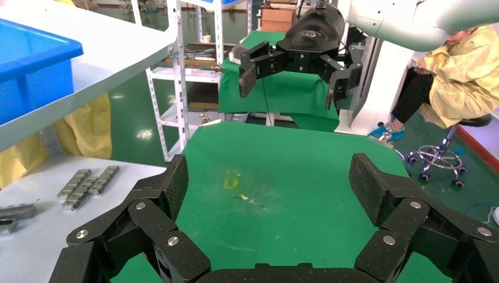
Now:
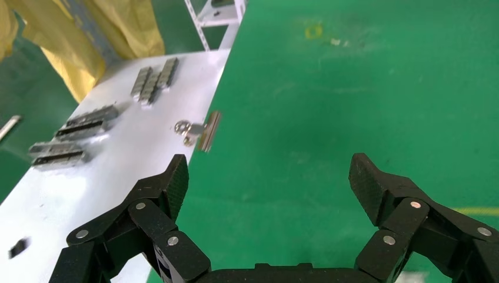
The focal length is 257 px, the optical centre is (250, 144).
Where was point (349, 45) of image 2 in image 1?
[254, 203]
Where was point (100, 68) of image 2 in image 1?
[39, 158]
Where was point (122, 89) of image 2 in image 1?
[52, 186]
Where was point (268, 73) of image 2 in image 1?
[182, 215]
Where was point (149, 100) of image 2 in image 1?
[73, 205]
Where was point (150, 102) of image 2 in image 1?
[74, 208]
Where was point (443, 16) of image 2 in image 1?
[325, 193]
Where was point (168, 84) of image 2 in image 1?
[100, 192]
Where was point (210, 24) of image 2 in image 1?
[170, 124]
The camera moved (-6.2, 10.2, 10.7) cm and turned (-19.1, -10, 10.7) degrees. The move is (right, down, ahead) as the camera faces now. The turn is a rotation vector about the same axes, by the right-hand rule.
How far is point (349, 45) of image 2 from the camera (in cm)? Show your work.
In image 1: (254, 203)
Lens distortion: small
With the camera's turn undone = (254, 203) rotated by (19.1, 10, -10.7) degrees = (302, 111)
Parallax in y = 111 - 45 = 66 px
Pixels from centre = 111 - 144 = -33 px
Depth = (focal length * move down - pixels from centre * move ahead) / parallax = (257 * 10.2 - (-33) * 10.7) / 66 = (2621.4 - (-353.1)) / 66 = 2974.5 / 66 = 45.1 cm
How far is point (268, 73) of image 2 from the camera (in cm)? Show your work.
In image 1: (182, 215)
Lens distortion: small
With the camera's turn undone = (182, 215) rotated by (19.1, 10, -10.7) degrees = (236, 134)
Parallax in y = 134 - 73 = 61 px
Pixels from centre = 134 - 144 = -10 px
Depth = (focal length * move down - pixels from centre * move ahead) / parallax = (257 * 10.2 - (-10) * 10.7) / 61 = (2621.4 - (-107)) / 61 = 2728.4 / 61 = 44.7 cm
